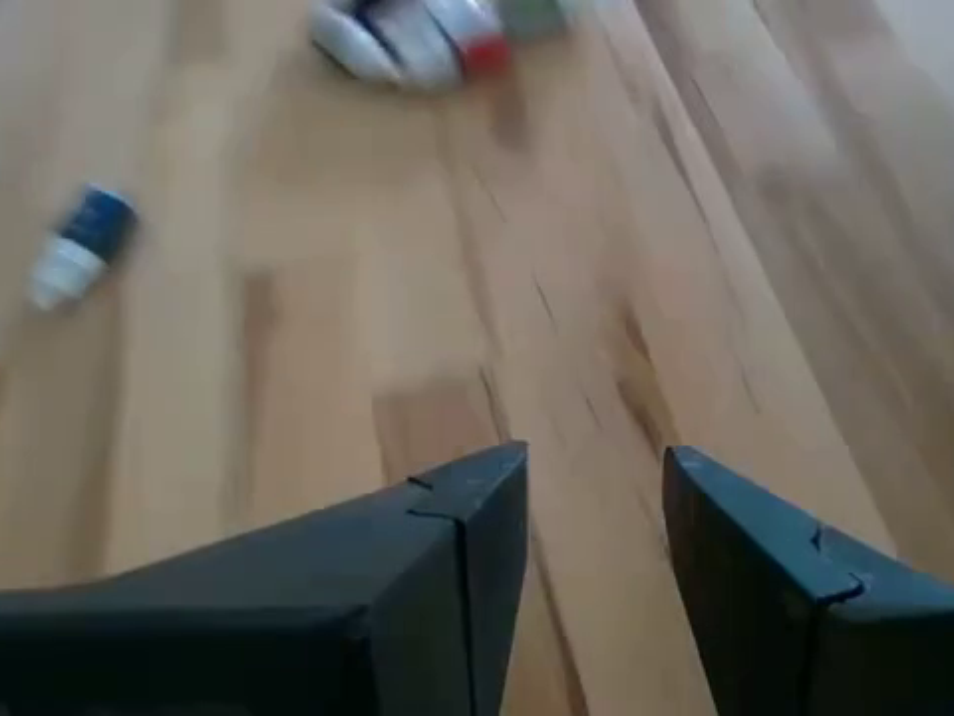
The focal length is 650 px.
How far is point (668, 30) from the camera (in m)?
0.271
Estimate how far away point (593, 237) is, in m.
0.229
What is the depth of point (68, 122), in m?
0.291
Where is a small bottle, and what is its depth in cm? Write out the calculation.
Location: (90, 235)
Opposite edges: (38, 305), (120, 197)
Span in pixels = √((120 − 38)² + (305 − 197)²) = 136 px
Real span ≈ 5.1 cm
Depth = focal length × real span / span in pixels = 650 × 5.1 / 136 = 24.4 cm
